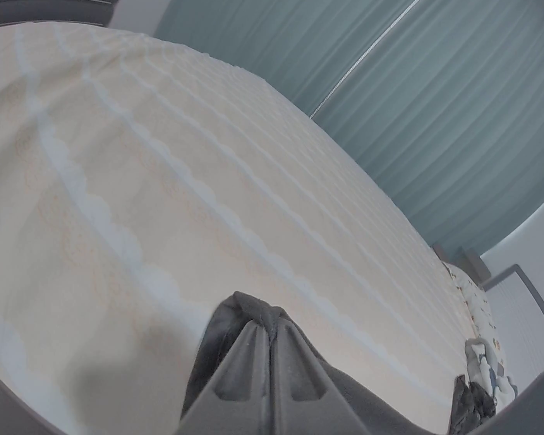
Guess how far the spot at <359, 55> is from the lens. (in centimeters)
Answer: 96.5 centimeters
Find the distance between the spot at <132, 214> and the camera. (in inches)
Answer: 4.3 inches
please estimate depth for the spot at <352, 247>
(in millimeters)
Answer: 277 millimeters
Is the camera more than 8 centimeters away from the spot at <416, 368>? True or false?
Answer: true
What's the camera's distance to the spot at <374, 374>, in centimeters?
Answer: 14.6 centimeters
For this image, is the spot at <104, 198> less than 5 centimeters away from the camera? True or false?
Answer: false
